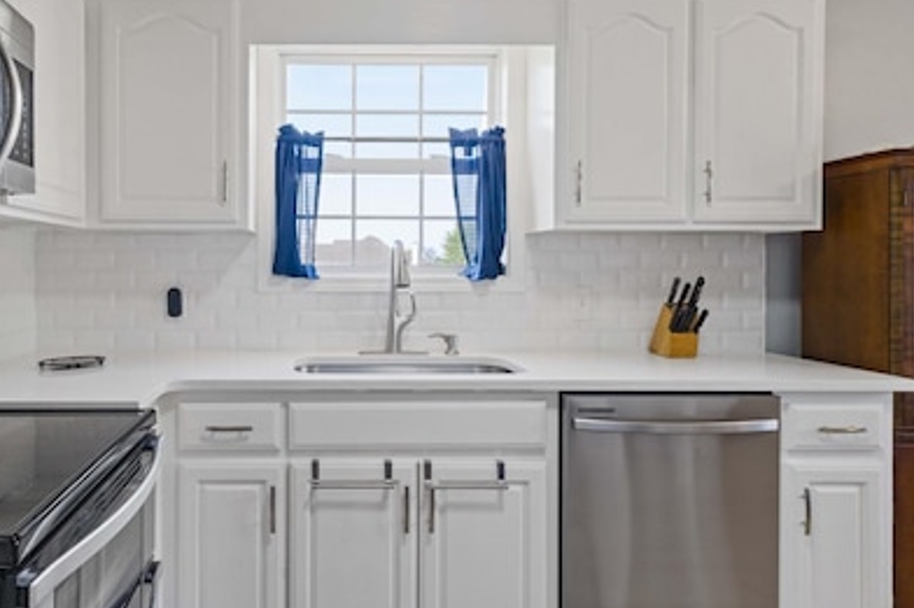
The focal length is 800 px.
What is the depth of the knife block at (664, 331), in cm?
280.4
